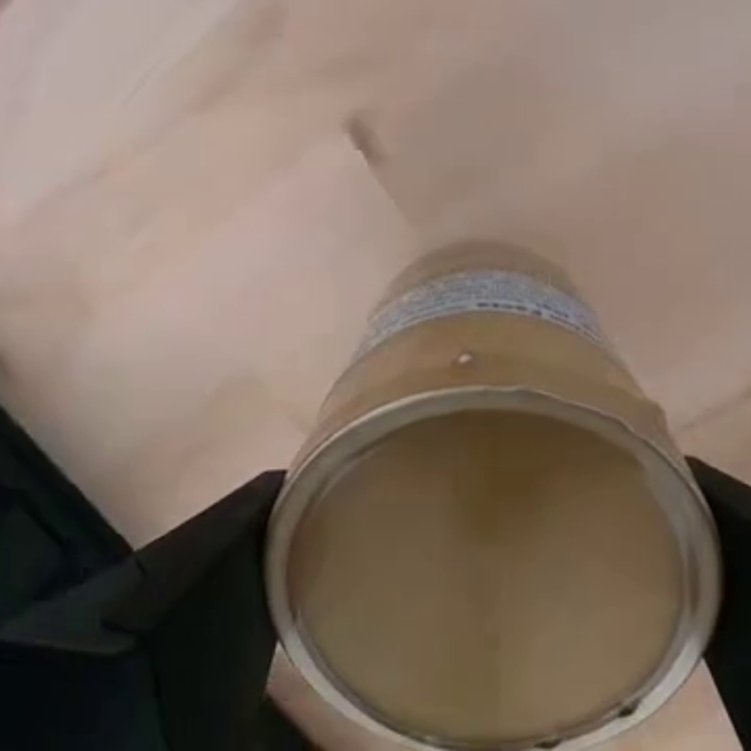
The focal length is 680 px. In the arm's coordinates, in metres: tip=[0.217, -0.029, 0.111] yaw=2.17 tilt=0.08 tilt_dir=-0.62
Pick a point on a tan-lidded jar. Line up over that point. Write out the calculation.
Tan-lidded jar: at (495, 555)
Spot straight below the gripper: (468, 499)
Gap right in the image ≈ 0.003 m
Gap up in the image ≈ 0.005 m, ignoring height (the point only appears below the landing spot because of the viewpoint)
Image right, in the arm's axes = (cos(yaw), sin(yaw)) = (cos(2.17), sin(2.17)) = (-0.564, 0.826)
Image up, in the arm's axes = (-sin(yaw), cos(yaw)) = (-0.826, -0.564)
Move = gap right * image right + gap up * image up = 0.003 * (-0.564, 0.826) + 0.005 * (-0.826, -0.564) = (-0.006, 0.000) m
New position = tip + move = (0.217, -0.029) + (-0.006, 0.000) = (0.211, -0.029) m
Length of the move = sqrt((-0.006)^2 + 0.000^2) = 0.006 m
Lined up before the move (within 0.02 m)? 0.006 < 0.02, so yes
